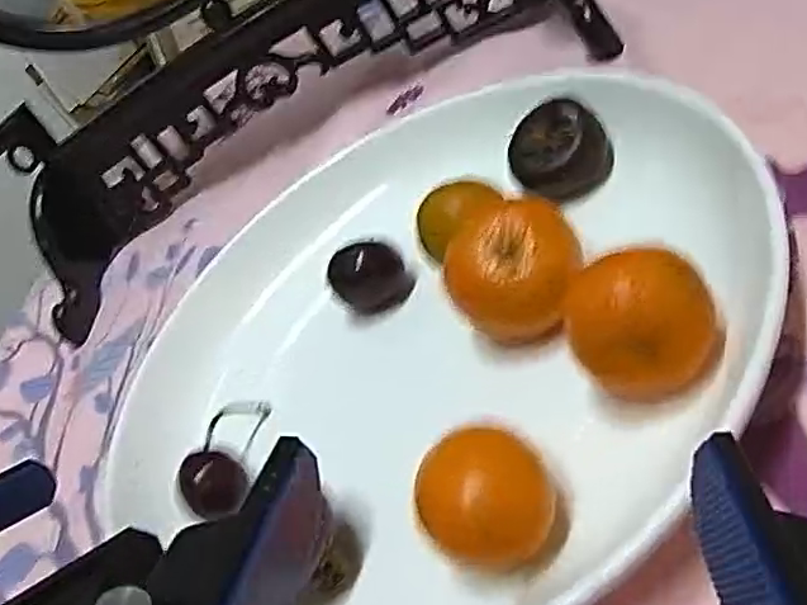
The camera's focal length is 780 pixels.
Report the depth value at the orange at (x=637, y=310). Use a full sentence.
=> Looking through the camera, the orange at (x=637, y=310) is about 7.7 inches away.
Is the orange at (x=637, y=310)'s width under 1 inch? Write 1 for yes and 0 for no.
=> 0
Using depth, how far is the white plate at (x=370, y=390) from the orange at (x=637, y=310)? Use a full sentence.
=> Measured in 3D, the distance from the white plate at (x=370, y=390) to the orange at (x=637, y=310) is 4.7 inches.
